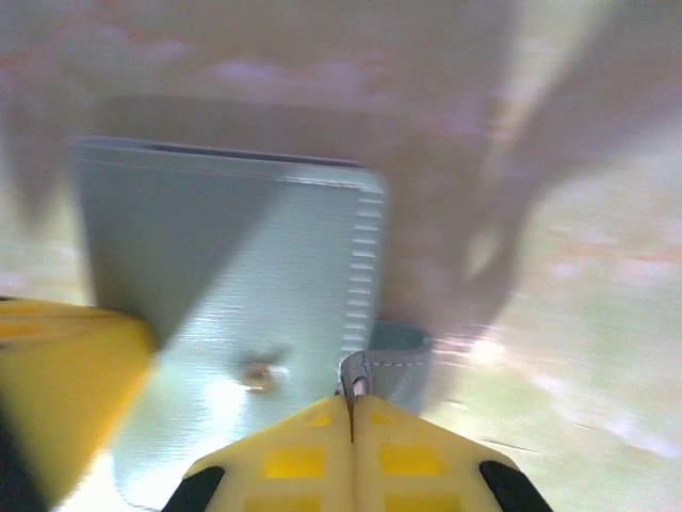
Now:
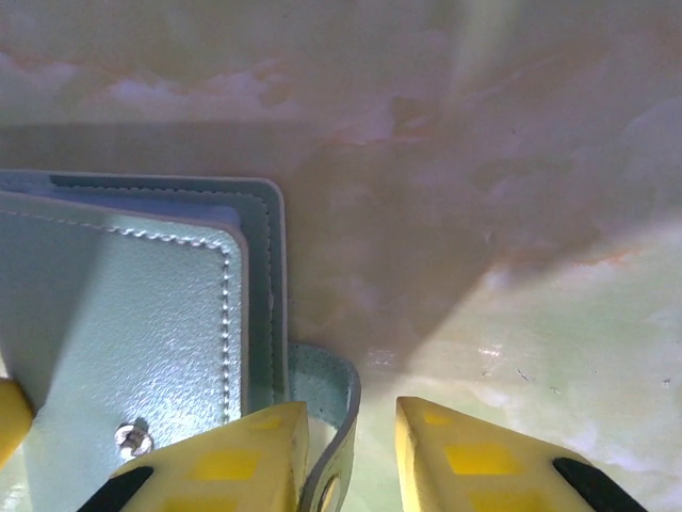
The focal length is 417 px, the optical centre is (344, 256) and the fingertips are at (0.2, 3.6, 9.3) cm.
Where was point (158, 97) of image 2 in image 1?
[262, 78]
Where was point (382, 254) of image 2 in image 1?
[457, 240]
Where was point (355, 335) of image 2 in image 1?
[425, 313]
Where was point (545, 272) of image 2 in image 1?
[604, 266]
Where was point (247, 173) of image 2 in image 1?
[342, 154]
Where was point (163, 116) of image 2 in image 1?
[265, 97]
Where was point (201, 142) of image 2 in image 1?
[299, 123]
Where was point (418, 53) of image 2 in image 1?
[513, 58]
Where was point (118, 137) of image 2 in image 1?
[219, 113]
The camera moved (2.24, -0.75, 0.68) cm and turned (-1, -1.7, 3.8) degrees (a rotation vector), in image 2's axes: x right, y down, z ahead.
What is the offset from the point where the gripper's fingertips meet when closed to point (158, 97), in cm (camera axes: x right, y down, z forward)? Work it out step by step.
Same point in image 1: (262, 78)
Lens distortion: small
Corrected for the turn = (262, 78) rotated by (1, 1.7, -3.8) degrees = (262, 76)
Shift in x = 262 - 158 = 104 px
Pixels from centre = 262 - 344 = -82 px
Depth = (focal length * move right - pixels from centre * move ahead) / shift = (417 * 2.24 - (-82) * 0.68) / 104 = (934.08 - (-55.76)) / 104 = 989.84 / 104 = 9.5 cm
Right of the camera = (x - centre x) * depth / focal length = (158 - 344) * 9.5 / 417 = -4.2 cm
Down from the camera = (y - centre y) * depth / focal length = (97 - 256) * 9.5 / 417 = -3.6 cm
Offset = (right, down, depth) - fingertips = (-4.2, -3.6, 9.5) - (0.2, 3.6, 9.3) = (-4.4, -7.2, 0.2) cm
Between the fingers? no
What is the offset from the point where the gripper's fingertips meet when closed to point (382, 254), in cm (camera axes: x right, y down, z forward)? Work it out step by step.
Same point in image 1: (457, 240)
Lens distortion: small
Corrected for the turn = (457, 240) rotated by (1, 1.7, -3.8) degrees = (469, 225)
Shift in x = 469 - 382 = 87 px
Pixels from centre = 469 - 344 = 125 px
Depth = (focal length * move right - pixels from centre * move ahead) / shift = (417 * 2.24 - 125 * 0.68) / 87 = (934.08 - 85) / 87 = 849.08 / 87 = 9.8 cm
Right of the camera = (x - centre x) * depth / focal length = (382 - 344) * 9.8 / 417 = 0.9 cm
Down from the camera = (y - centre y) * depth / focal length = (254 - 256) * 9.8 / 417 = 0.0 cm
Offset = (right, down, depth) - fingertips = (0.9, 0.0, 9.8) - (0.2, 3.6, 9.3) = (0.7, -3.6, 0.5) cm
Between the fingers? no
